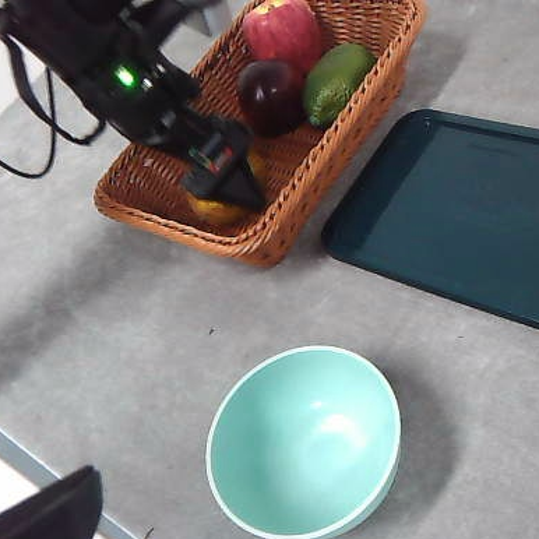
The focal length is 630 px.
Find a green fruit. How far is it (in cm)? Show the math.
Location: (335, 77)
Edge pixels: (307, 117), (358, 45)
Size in pixels = √((358 − 307)² + (117 − 45)²) = 88 px
True size ≈ 7.3 cm
Depth = focal length × true size / size in pixels = 630 × 7.3 / 88 = 52.3 cm
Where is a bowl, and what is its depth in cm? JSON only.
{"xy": [303, 433], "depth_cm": 42.2}
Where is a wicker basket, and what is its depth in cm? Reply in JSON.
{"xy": [140, 192], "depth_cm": 56.0}
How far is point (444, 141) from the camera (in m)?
0.522
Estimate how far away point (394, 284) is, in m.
0.469
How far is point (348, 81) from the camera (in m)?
0.519
